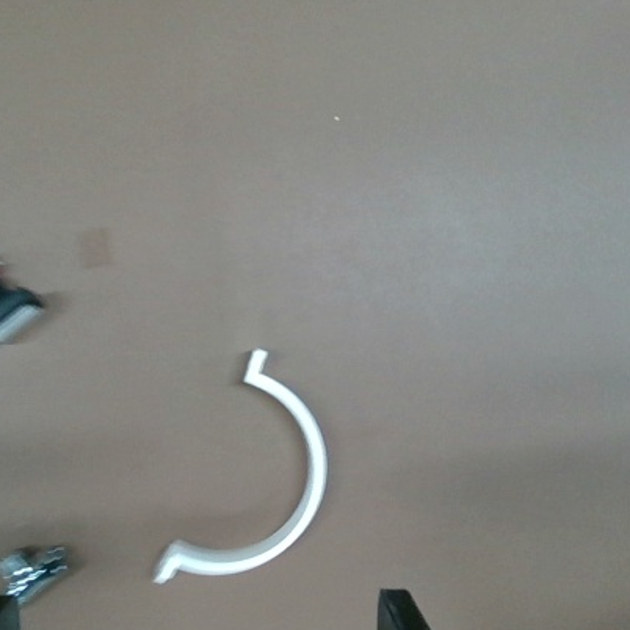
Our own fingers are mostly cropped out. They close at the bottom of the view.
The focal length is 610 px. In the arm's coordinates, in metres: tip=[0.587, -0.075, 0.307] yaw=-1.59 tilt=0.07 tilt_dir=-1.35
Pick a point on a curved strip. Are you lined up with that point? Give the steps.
Curved strip: pixel (191, 558)
Spot straight below the gripper: (199, 427)
Gap right in the image ≈ -0.008 m
Gap up in the image ≈ -0.101 m
Image right, in the arm's axes = (cos(yaw), sin(yaw)) = (cos(-1.59), sin(-1.59)) = (-0.019, -1.000)
Image up, in the arm's axes = (-sin(yaw), cos(yaw)) = (1.000, -0.019)
Move = gap right × image right + gap up × image up = -0.008 × (-0.019, -1.000) + (-0.101) × (1.000, -0.019) = (-0.101, 0.010) m
Target = tip + move = (0.587, -0.075) + (-0.101, 0.010) = (0.486, -0.065) m
Distance to move = √((-0.101)² + 0.010²) = 0.101 m
Lined up (within 0.02 m)? 0.101 ≥ 0.02, so no
